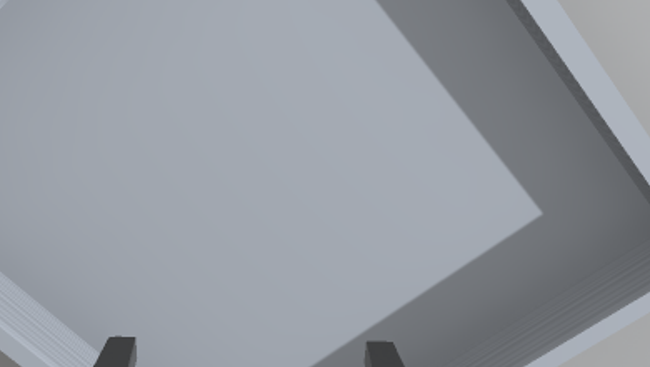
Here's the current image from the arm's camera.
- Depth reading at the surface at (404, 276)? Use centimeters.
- 20.4 cm
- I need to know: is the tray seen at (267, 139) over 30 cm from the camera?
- no
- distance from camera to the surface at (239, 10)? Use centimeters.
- 16.4 cm
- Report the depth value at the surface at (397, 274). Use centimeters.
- 20.4 cm
